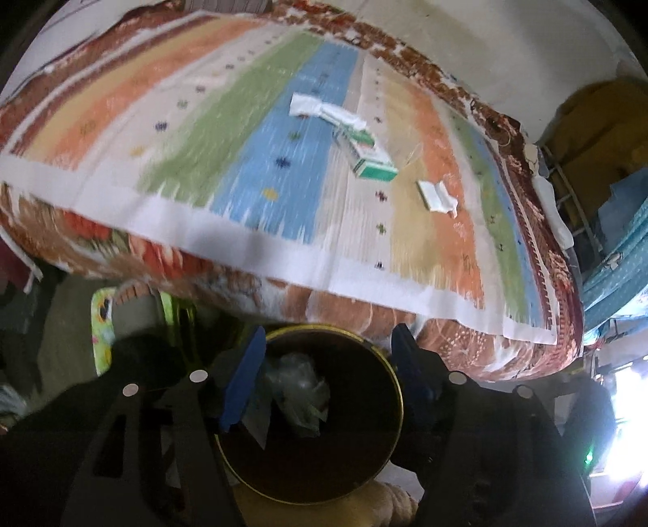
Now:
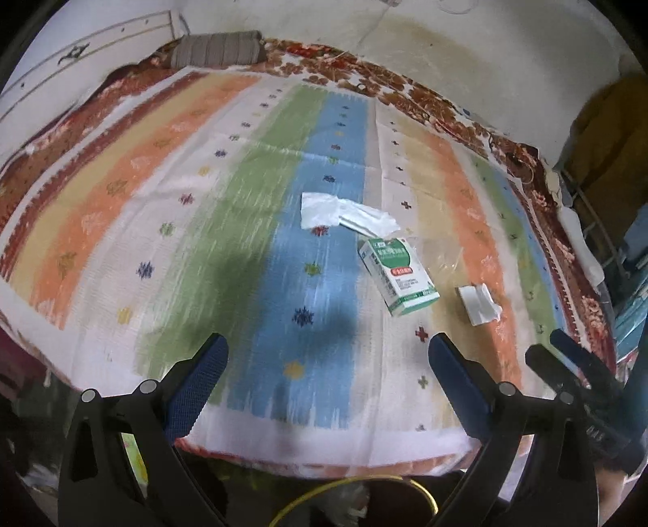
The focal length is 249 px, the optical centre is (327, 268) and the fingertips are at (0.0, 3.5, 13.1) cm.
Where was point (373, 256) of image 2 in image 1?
[343, 134]
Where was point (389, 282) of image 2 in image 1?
[354, 149]
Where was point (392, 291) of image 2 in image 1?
[357, 155]
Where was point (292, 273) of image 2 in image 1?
[277, 137]
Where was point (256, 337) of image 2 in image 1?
[242, 169]
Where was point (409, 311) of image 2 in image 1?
[371, 175]
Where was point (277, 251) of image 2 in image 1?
[268, 124]
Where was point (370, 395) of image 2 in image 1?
[332, 222]
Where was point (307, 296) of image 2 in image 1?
[288, 151]
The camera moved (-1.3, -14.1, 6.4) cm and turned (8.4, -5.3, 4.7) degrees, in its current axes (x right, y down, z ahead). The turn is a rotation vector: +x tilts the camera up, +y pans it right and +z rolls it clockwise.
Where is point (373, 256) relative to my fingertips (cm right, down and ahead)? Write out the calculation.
Match in image 1: (343, 134)
Lens distortion: too large to triangulate
Estimated depth: about 30.0 cm
Right of the camera = (x - centre x) * depth / focal length = (373 - 327) * 30.0 / 249 = 5.5 cm
Down from the camera = (y - centre y) * depth / focal length = (256 - 268) * 30.0 / 249 = -1.4 cm
From the fingertips = (right, down, depth) - fingertips = (5.5, -1.4, 30.0) - (0.0, 3.5, 13.1) = (5.5, -4.9, 16.9) cm
Would the fingertips close on that exact spot? no
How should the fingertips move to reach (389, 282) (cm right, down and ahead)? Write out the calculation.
Match in image 1: (354, 149)
Lens distortion: too large to triangulate
Estimated depth: about 28.0 cm
Right of the camera = (x - centre x) * depth / focal length = (389 - 327) * 28.0 / 249 = 7.0 cm
Down from the camera = (y - centre y) * depth / focal length = (282 - 268) * 28.0 / 249 = 1.6 cm
From the fingertips = (right, down, depth) - fingertips = (7.0, 1.6, 28.0) - (0.0, 3.5, 13.1) = (7.0, -1.9, 14.9) cm
Would the fingertips close on that exact spot? no
